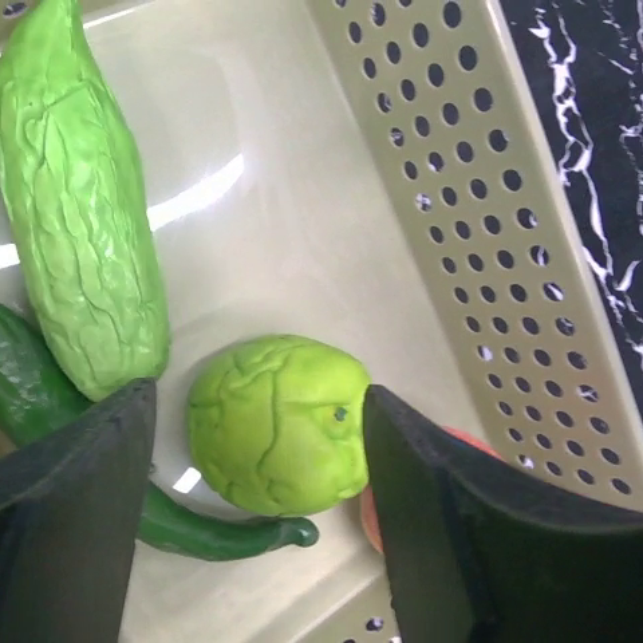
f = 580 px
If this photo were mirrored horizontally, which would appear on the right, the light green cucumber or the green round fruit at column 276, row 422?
the light green cucumber
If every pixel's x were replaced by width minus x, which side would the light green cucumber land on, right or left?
right
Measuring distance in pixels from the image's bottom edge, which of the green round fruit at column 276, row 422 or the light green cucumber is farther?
the light green cucumber
